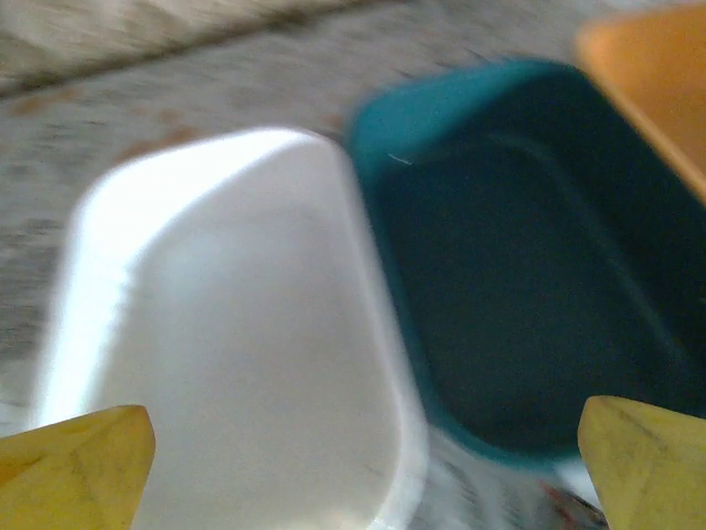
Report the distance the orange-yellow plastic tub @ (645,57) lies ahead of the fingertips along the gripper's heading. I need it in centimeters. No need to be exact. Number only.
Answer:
31
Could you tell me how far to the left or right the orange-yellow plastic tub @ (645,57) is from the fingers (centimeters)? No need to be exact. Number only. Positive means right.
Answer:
23
